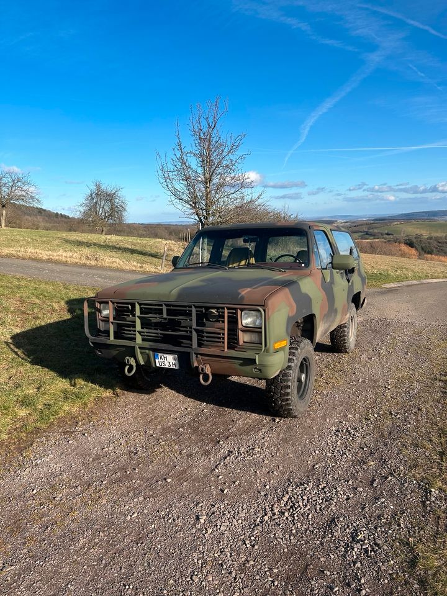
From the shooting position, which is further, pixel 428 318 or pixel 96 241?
pixel 96 241

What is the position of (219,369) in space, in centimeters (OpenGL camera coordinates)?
(-4, -64, -382)

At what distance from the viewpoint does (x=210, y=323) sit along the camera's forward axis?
3.85m

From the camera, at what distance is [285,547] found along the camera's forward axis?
2.52 m

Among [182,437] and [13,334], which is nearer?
[182,437]

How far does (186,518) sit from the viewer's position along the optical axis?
2.79m

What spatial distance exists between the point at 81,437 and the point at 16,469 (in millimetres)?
640

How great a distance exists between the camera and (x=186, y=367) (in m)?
3.94

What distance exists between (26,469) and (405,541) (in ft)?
9.07

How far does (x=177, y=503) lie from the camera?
9.67ft

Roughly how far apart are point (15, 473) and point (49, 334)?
3.81 metres

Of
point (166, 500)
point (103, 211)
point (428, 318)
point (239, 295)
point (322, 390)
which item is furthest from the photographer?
point (103, 211)

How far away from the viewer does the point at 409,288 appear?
16719mm

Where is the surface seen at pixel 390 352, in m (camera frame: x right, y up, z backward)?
(2.67, -0.87, -6.80)

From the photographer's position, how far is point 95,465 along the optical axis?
3430 mm

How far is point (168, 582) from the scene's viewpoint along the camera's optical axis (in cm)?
226

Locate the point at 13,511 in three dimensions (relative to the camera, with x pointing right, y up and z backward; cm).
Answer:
(-141, -144, -286)

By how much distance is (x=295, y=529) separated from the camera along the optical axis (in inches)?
105

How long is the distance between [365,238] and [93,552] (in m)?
65.0

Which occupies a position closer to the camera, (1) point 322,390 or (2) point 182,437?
(2) point 182,437

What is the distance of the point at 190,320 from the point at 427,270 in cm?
2549

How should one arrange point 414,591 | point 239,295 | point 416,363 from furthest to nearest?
point 416,363, point 239,295, point 414,591

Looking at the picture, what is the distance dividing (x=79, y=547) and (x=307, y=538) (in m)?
1.37
